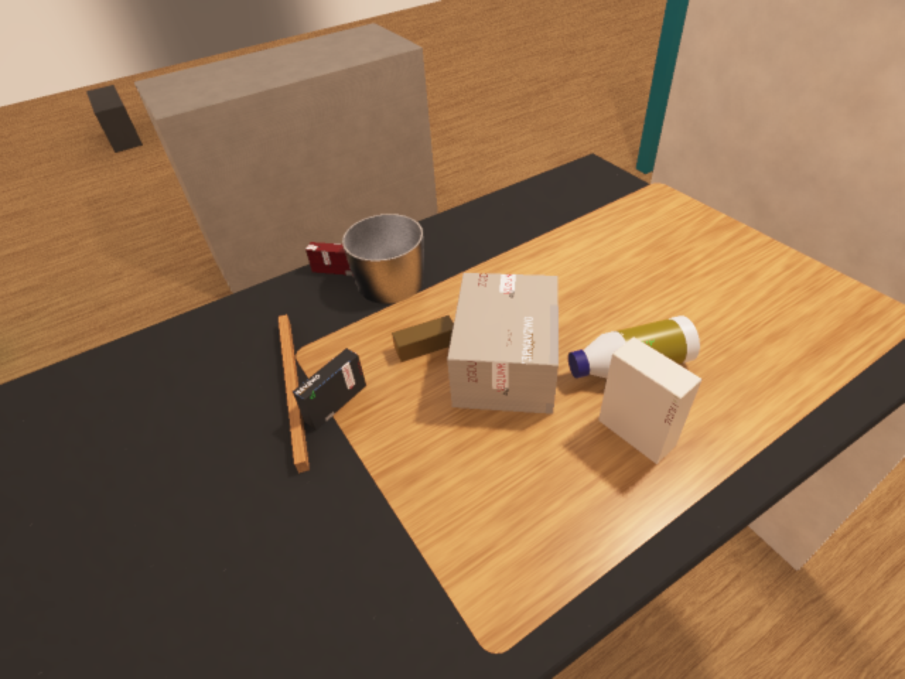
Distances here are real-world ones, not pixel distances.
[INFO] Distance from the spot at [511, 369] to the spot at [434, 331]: 13.7 centimetres
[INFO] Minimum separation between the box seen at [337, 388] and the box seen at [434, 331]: 5.1 centimetres
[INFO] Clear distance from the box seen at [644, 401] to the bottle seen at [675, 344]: 2.1 centimetres
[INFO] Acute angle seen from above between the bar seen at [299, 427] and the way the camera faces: 13 degrees
